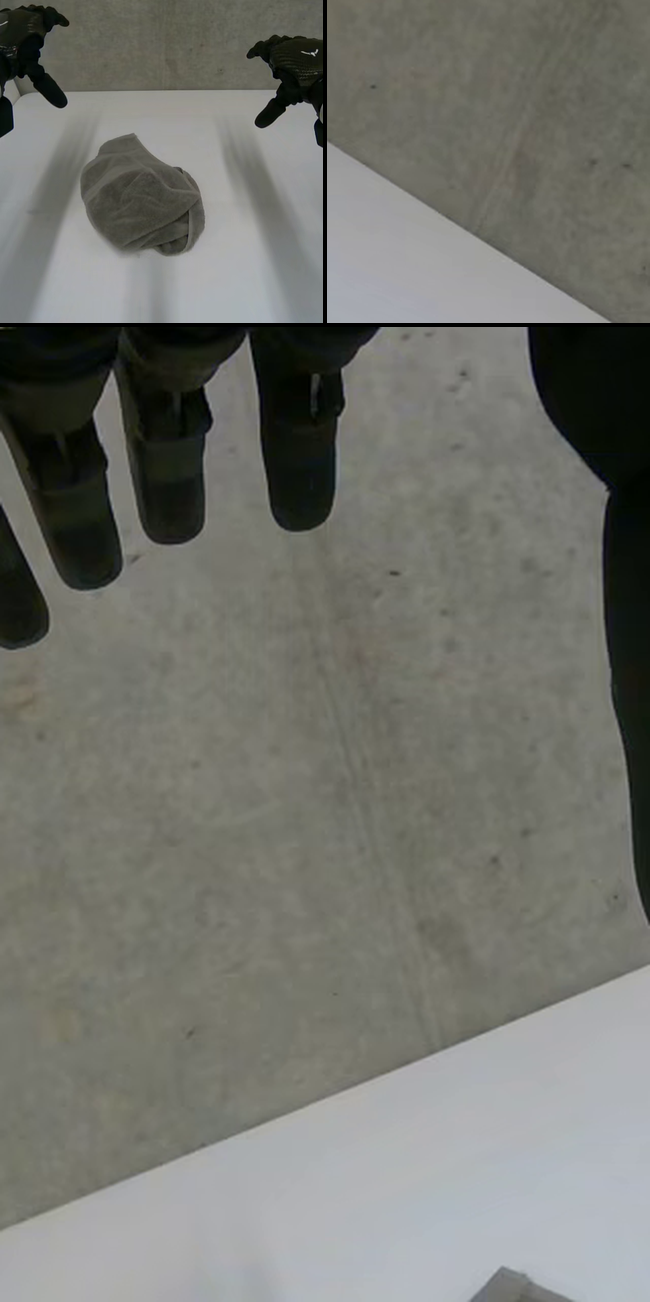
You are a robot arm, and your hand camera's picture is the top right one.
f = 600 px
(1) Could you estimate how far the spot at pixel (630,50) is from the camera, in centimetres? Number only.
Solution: 64.3
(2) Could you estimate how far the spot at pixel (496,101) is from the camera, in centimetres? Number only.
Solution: 72.3
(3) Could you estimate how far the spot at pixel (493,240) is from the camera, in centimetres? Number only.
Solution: 74.4
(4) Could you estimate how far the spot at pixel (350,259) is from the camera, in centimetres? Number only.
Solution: 58.5
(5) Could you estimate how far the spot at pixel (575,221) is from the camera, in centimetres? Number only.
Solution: 69.4
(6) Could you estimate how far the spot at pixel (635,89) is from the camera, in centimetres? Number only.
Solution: 64.6
